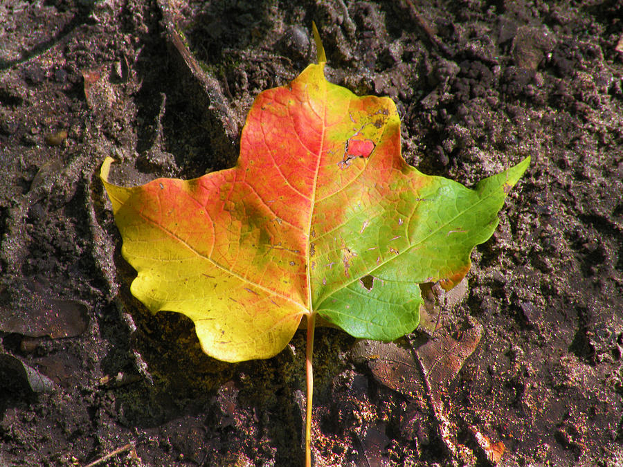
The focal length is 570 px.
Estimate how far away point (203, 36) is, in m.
0.171
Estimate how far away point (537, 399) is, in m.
0.151
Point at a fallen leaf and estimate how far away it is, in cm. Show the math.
Location: (302, 225)
Edge pixels: (126, 257), (524, 170)
Apparent span = √((524 - 126)² + (257 - 170)²) = 407 px
Actual span ≈ 10.0 cm
Distance from the camera = focal length × actual span / apparent span = 570 × 10.0 / 407 = 14.0 cm
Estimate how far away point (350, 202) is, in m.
0.141
